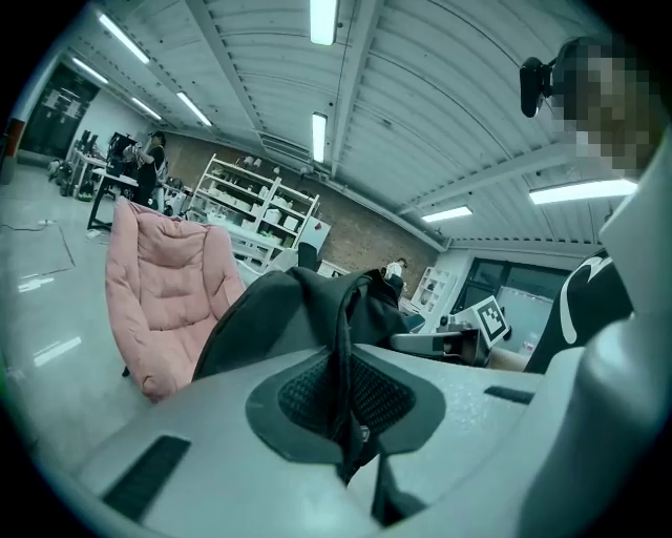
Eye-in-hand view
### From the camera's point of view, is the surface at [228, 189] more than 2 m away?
Yep.

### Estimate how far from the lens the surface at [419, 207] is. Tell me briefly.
Somewhere near 3.3 m.

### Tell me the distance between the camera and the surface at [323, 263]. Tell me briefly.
Close to 4.1 m.

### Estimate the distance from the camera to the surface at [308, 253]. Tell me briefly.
Close to 1.6 m.

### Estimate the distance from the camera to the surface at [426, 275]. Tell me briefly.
Somewhere near 4.5 m.

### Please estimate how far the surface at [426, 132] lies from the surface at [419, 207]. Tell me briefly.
Roughly 1.9 m.

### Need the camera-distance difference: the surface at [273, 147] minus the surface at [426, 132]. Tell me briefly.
The surface at [273, 147] is 1.6 m farther back.

